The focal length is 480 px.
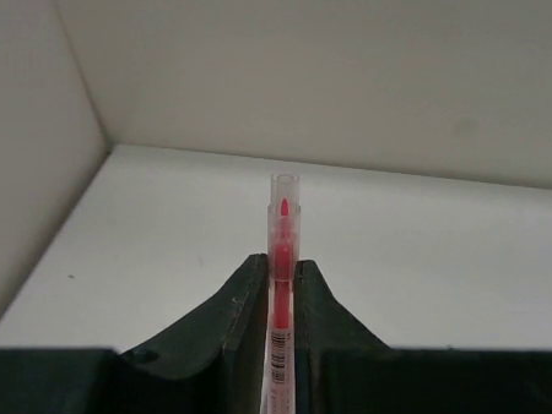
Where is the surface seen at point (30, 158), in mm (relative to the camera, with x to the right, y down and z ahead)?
(-298, -59, 592)

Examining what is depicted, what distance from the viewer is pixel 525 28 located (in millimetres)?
481

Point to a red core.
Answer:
[281, 233]

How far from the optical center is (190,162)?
2.293ft

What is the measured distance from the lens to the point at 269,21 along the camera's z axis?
54.2cm

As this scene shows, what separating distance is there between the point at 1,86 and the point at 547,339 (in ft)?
2.090

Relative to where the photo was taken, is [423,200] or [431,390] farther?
[423,200]

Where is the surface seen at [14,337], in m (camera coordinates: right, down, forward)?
(-0.279, 0.140, 0.519)

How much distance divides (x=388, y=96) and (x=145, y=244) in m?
0.348

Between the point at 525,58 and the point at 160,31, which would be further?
the point at 160,31

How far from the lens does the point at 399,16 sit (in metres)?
0.504

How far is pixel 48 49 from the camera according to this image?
0.601 m

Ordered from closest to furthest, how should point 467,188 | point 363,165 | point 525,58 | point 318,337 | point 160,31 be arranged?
point 318,337 → point 525,58 → point 160,31 → point 467,188 → point 363,165

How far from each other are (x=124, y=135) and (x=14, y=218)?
213 millimetres

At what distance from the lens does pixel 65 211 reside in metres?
0.677

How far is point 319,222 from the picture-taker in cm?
60.1

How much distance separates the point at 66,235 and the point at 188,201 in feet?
0.515

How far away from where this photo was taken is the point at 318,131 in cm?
64.2
